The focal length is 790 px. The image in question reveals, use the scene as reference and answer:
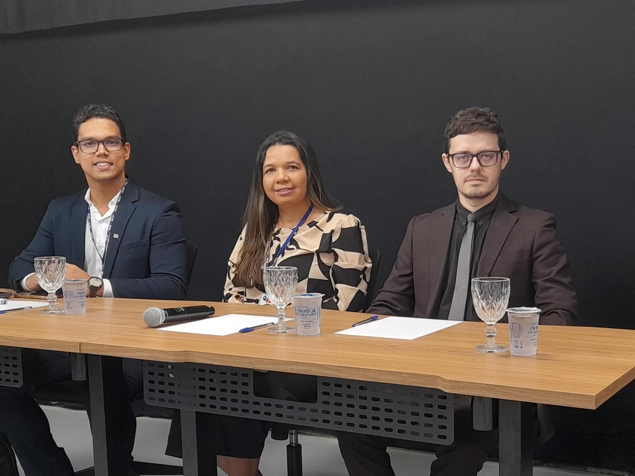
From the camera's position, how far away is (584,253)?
326cm

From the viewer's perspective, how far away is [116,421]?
219cm

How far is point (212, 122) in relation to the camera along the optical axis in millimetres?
4059

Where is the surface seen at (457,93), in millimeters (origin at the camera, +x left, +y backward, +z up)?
(-609, -3454, 631)

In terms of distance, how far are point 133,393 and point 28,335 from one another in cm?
70

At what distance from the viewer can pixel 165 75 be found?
4.15 m

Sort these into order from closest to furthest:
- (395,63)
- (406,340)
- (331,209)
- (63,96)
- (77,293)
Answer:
(406,340)
(77,293)
(331,209)
(395,63)
(63,96)

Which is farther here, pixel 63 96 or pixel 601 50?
pixel 63 96

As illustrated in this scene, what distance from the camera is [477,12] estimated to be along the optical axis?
3.39 metres

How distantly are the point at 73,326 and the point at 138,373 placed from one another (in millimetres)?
556

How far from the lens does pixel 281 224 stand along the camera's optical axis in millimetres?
2969

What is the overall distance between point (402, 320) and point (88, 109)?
6.04 feet

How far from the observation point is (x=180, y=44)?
13.5 feet

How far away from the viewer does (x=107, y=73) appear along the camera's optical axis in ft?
14.1

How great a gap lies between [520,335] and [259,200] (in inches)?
58.5

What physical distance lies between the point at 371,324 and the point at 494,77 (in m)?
1.67

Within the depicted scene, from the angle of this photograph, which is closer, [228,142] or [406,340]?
[406,340]

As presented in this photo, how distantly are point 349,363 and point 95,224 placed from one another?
1972 mm

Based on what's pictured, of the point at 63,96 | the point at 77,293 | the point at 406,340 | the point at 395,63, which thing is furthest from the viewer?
the point at 63,96

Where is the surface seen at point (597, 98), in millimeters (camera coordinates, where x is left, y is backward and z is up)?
(-1122, -3180, 560)

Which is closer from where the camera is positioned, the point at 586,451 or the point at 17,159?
the point at 586,451

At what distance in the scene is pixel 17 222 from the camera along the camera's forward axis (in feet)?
15.1

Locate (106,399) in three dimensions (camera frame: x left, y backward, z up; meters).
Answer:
(0.57, -2.13, -0.44)
